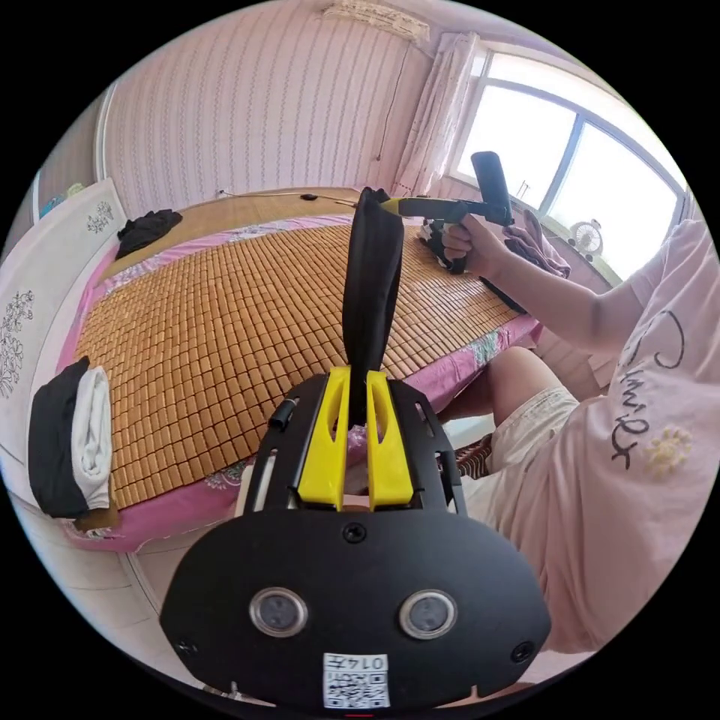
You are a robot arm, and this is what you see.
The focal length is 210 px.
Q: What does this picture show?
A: A gripper with yellow jaws holds a piece of black fabric over a bed covered with a brown tiled mat, while a person in a pink shirt holds another gripper on the right.
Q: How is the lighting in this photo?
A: The room is brightly lit by daylight, and the window is overexposed.
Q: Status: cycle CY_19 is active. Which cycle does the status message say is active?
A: CY_19
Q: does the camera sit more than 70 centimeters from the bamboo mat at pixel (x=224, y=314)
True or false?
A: False
